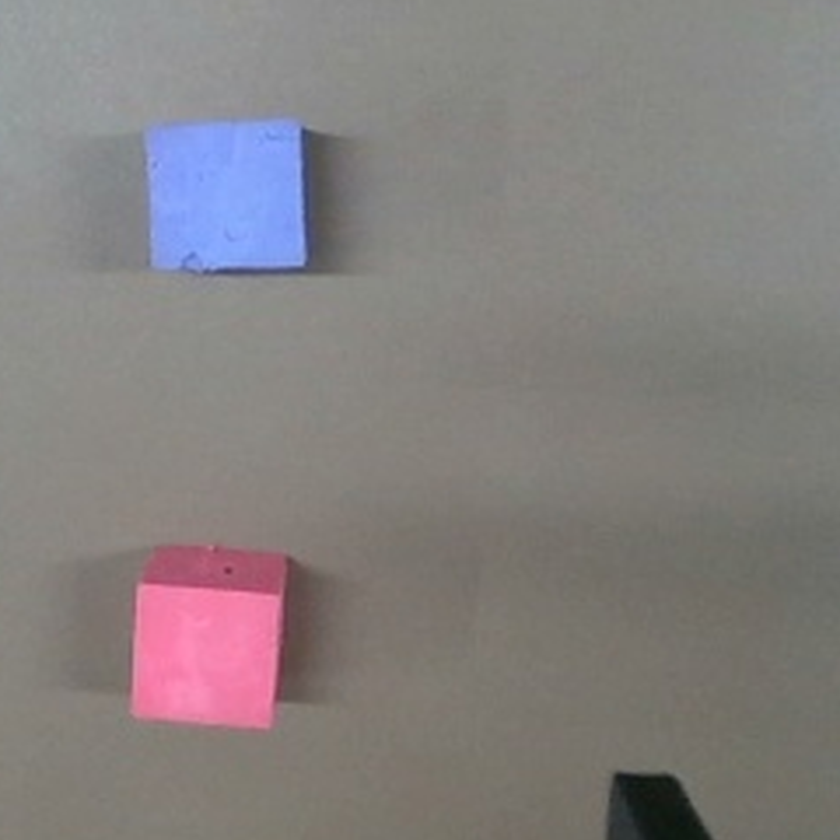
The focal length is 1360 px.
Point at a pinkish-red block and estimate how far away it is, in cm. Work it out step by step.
Pixel: (208, 603)
Edge pixels: (201, 724), (215, 546)
Size in pixels = √((215 − 201)² + (724 − 546)²) = 179 px
Actual size ≈ 7.9 cm
Depth = focal length × actual size ÷ size in pixels = 1360 × 7.9 ÷ 179 = 60.0 cm
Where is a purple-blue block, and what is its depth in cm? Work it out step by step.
Pixel: (225, 180)
Edge pixels: (153, 199), (303, 193)
Size in pixels = √((303 − 153)² + (199 − 193)²) = 150 px
Actual size ≈ 6.0 cm
Depth = focal length × actual size ÷ size in pixels = 1360 × 6.0 ÷ 150 = 54.4 cm
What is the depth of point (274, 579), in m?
0.584
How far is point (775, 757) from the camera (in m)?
0.620
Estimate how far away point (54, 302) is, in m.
0.609
